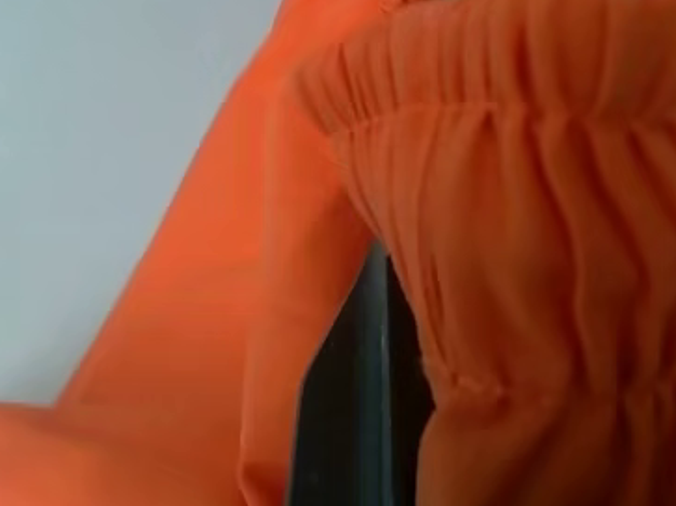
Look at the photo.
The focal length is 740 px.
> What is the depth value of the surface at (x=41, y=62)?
around 12.3 inches
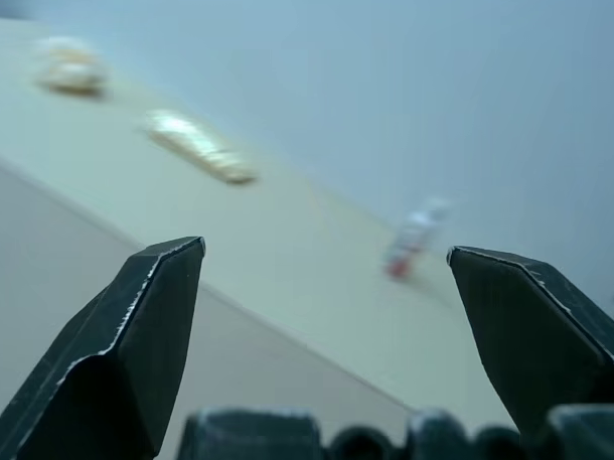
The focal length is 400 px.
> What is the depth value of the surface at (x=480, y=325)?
around 3.6 inches
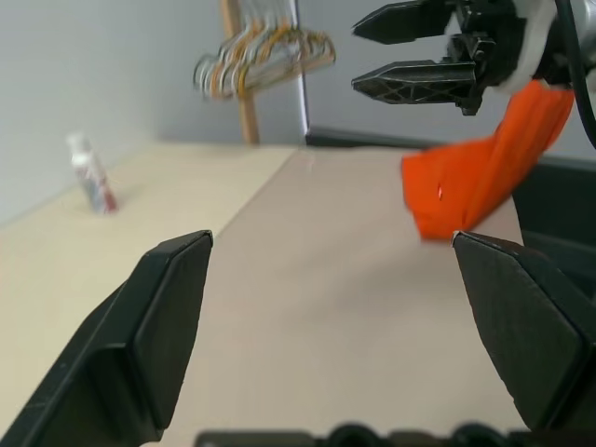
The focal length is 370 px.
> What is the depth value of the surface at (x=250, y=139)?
around 33.6 inches
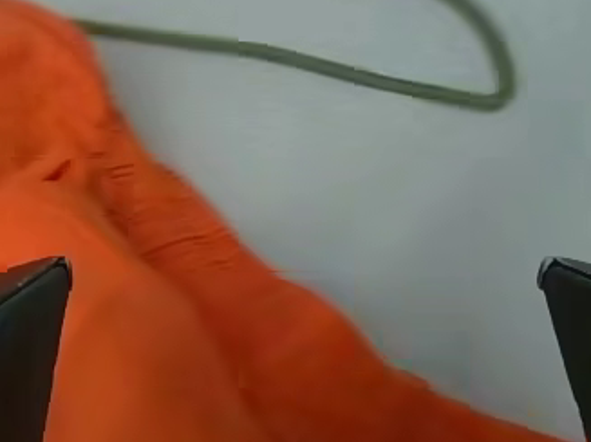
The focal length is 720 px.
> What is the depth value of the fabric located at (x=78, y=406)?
around 5.5 inches
